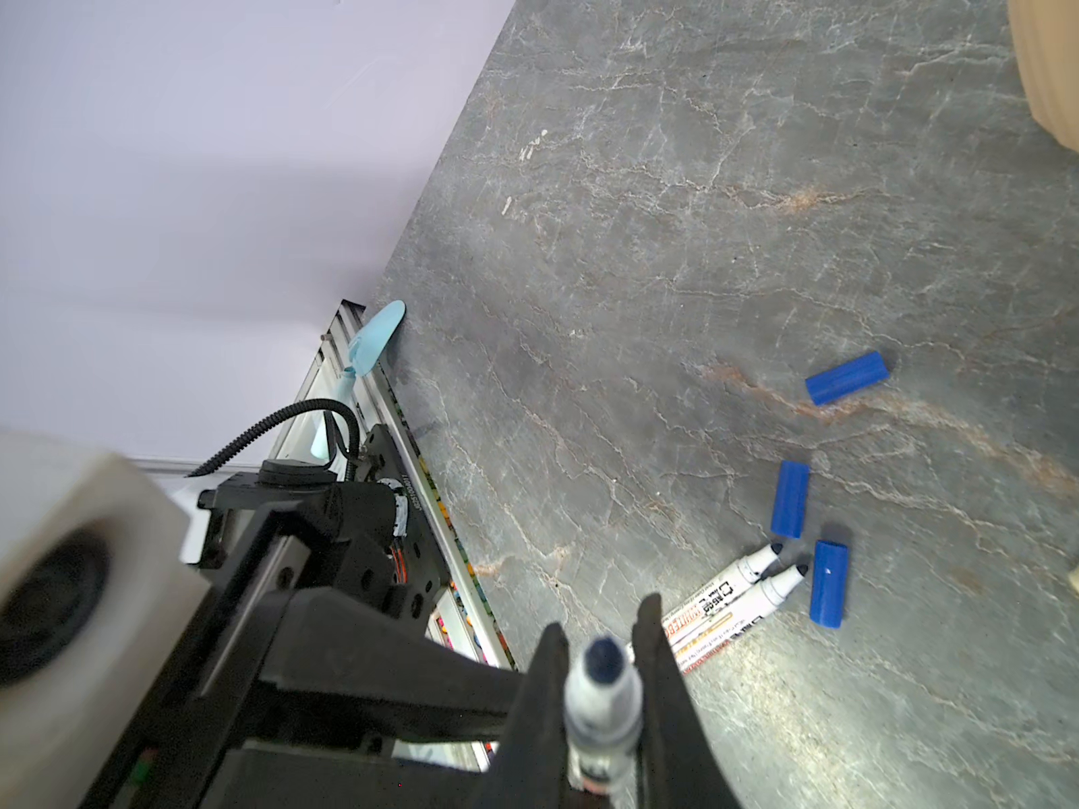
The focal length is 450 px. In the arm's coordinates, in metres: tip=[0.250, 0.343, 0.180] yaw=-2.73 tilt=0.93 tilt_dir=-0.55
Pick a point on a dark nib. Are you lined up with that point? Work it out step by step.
Dark nib: pixel (601, 662)
Going straight down, the gripper lands at: (796, 571)
Gap right in the image ≈ 0.024 m (as if seen from straight overhead; perspective puts the point's pixel left of the landing spot)
Gap up in the image ≈ 0.008 m (as if seen from straight overhead; perspective puts the point's pixel below the landing spot)
Image right, in the arm's axes = (cos(yaw), sin(yaw)) = (cos(-2.73), sin(-2.73)) = (-0.916, -0.400)
Image up, in the arm's axes = (-sin(yaw), cos(yaw)) = (0.400, -0.916)
Move = gap right · image right + gap up · image up = 0.024 · (-0.916, -0.400) + 0.008 · (0.400, -0.916) = (-0.019, -0.017) m
New position = tip + move = (0.250, 0.343) + (-0.019, -0.017) = (0.231, 0.326) m
Length of the move = √((-0.019)² + (-0.017)²) = 0.025 m
Lined up (within 0.02 m)? 0.025 ≥ 0.02, so no
